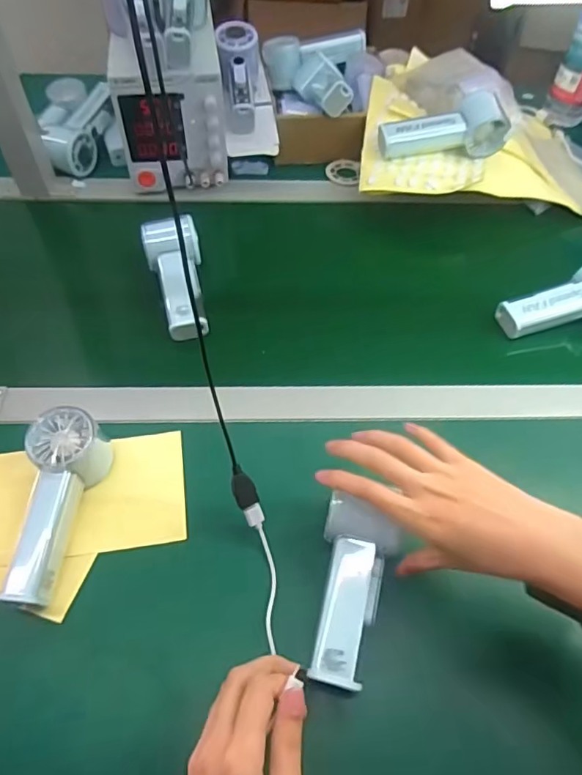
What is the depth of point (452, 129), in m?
0.64
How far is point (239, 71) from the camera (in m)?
0.68
